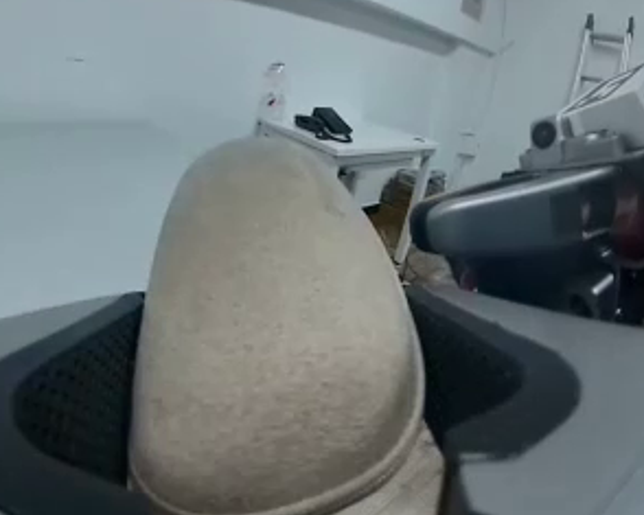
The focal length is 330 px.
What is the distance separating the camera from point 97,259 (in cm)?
44.9

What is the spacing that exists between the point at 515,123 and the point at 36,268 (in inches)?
132.08

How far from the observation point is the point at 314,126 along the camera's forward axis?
54.78 inches

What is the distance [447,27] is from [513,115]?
119.2 cm

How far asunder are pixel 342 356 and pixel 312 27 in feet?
5.789

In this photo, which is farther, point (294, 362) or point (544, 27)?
point (544, 27)

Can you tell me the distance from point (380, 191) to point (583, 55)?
2.032 meters

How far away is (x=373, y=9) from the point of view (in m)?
1.560

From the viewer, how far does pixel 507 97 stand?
102.83 inches

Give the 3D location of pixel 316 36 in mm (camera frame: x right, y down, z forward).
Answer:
(-7, -1124, 1440)

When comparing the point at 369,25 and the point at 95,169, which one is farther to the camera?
the point at 369,25

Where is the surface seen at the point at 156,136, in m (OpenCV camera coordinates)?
(-0.566, -0.384, 0.985)

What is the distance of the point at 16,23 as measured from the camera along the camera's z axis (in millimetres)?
655

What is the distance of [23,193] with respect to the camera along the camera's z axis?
51.9 cm

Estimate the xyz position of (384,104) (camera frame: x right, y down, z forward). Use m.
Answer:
(0.440, -0.992, 2.025)

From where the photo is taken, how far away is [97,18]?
0.822 m

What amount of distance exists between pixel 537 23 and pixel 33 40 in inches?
139.78

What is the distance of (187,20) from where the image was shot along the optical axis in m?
1.027

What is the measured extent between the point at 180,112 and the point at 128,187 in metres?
0.773

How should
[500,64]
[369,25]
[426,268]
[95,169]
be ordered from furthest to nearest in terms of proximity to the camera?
[500,64], [426,268], [369,25], [95,169]

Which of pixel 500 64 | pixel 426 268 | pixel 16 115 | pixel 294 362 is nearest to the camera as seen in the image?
pixel 294 362

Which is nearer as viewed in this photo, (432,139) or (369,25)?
(369,25)

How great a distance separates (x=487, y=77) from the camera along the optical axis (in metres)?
2.616
